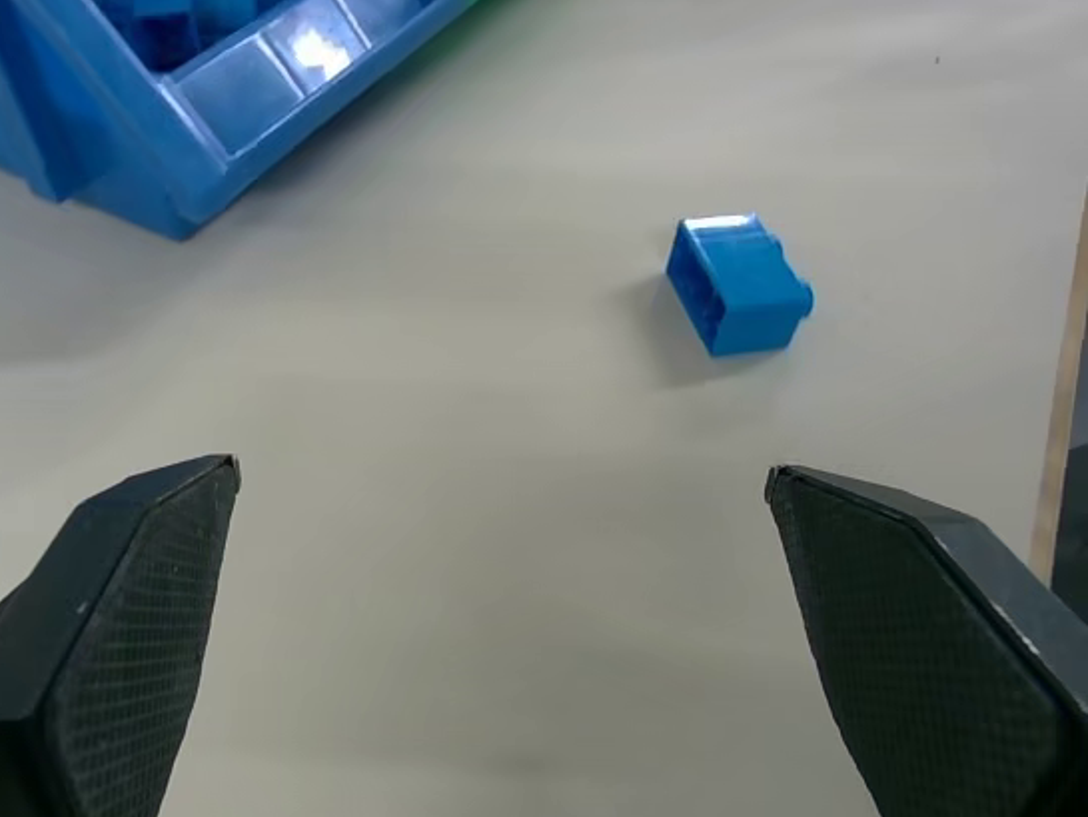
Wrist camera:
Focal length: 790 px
Estimate the camera's range to the blue block at (737, 284). I need it in centimeters. No need to be exact. Don't use digits.
Answer:
seventeen centimetres
Determine the length of the blue block at (737, 284). I need it in centimeters. No need to be exact. Don't use digits.
Answer:
four centimetres
With the gripper opened to 1.3 centimetres, will the blue block at (737, 284) fit between the fingers?
Answer:
no
